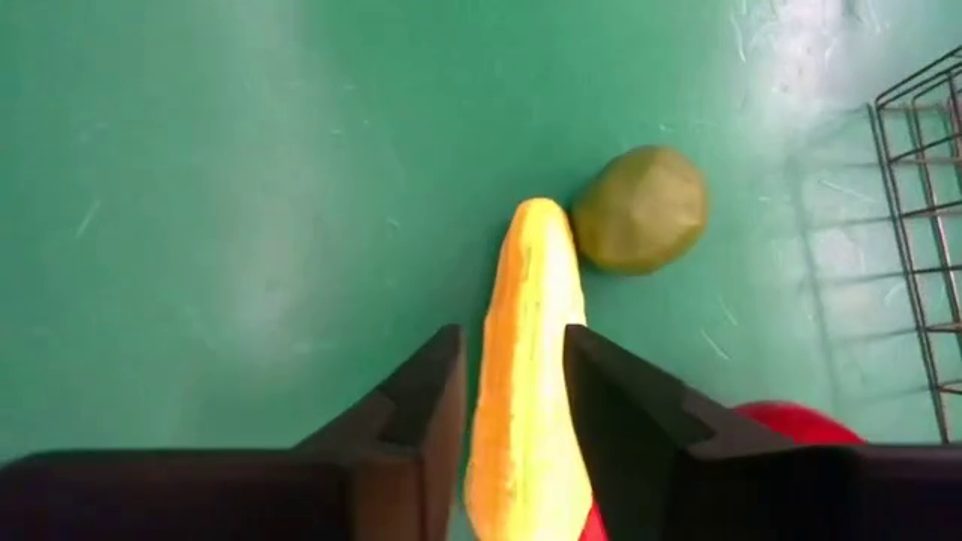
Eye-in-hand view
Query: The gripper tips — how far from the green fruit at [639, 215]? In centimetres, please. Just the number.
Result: 8.3
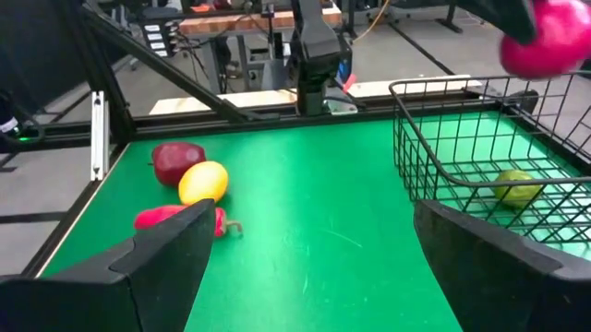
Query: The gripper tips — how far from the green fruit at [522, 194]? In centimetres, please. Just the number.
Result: 34.4
